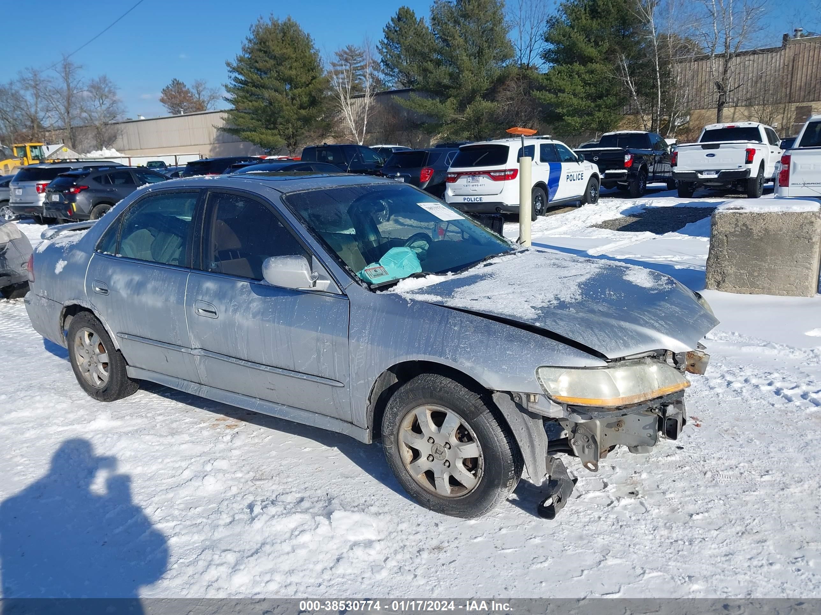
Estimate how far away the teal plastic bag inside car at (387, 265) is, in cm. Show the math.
Opposite edges: (358, 275), (417, 253)
Real size ~ 35.6 cm
Size in the image = sqrt((417 - 358)**2 + (275 - 253)**2) = 63 px
Focal length ~ 660 px
Depth = focal length * real size / size in the image = 660 * 35.6 / 63 = 373.0 cm
